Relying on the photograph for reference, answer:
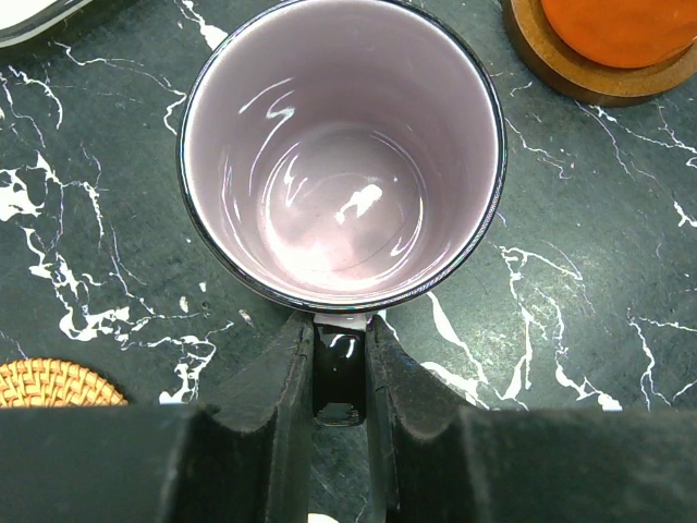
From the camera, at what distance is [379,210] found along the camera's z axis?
6.73 inches

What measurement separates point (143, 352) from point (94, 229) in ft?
0.203

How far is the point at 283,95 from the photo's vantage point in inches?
5.84

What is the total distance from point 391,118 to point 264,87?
4.3 cm

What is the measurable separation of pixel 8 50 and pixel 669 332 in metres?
0.347

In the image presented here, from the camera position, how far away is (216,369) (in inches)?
8.30

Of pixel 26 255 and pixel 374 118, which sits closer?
pixel 374 118

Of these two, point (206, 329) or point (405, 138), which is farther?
point (206, 329)

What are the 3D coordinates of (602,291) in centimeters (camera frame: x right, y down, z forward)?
(12.1, 1.4, 22.4)

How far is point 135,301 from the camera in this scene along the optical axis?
0.700 ft

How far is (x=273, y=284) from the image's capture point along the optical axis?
126 millimetres

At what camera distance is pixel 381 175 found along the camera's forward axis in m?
0.170

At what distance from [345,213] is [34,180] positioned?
0.156 meters

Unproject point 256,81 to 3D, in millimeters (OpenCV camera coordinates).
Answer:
(-27, -53, 139)

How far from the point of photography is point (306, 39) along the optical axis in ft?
0.452

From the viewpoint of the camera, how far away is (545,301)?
222 millimetres

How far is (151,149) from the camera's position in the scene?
8.80 inches

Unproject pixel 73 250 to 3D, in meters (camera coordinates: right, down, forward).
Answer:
(-0.127, -0.005, 0.215)

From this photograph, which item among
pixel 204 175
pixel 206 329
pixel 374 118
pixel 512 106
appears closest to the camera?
pixel 204 175

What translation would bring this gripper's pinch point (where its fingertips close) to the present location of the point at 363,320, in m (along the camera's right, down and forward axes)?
(0.007, -0.003, -0.021)

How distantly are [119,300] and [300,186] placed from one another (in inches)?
4.23

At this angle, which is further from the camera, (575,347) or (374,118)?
(575,347)

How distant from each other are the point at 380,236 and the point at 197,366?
0.105 metres

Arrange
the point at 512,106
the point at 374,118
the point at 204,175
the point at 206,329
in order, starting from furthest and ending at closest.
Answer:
the point at 512,106 → the point at 206,329 → the point at 374,118 → the point at 204,175

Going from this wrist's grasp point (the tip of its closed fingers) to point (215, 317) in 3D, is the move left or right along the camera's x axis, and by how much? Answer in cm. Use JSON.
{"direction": "left", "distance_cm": 5.8}

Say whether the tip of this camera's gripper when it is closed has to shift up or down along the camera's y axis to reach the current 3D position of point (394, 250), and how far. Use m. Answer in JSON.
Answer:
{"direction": "up", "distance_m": 0.023}

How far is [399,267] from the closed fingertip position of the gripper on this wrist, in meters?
0.029
